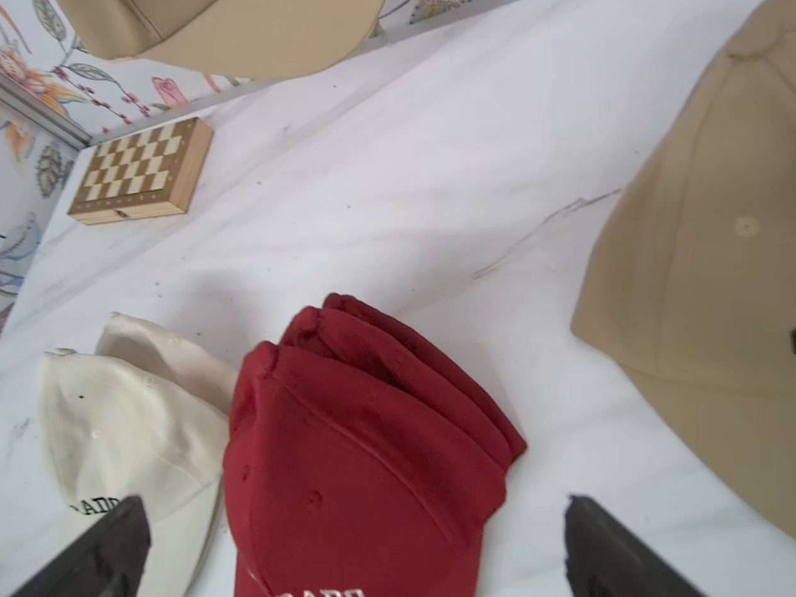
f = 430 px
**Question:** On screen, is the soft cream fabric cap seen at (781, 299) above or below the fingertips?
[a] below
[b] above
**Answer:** b

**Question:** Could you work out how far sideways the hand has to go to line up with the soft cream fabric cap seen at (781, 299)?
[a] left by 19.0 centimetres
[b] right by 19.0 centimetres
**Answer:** b

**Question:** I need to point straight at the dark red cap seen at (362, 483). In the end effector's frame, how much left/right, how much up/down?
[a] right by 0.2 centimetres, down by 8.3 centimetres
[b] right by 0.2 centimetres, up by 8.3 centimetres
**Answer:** a

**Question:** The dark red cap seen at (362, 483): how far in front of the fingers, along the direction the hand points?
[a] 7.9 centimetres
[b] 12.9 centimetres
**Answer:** a

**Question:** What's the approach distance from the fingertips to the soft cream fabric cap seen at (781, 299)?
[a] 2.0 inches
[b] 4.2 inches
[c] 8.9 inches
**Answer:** b

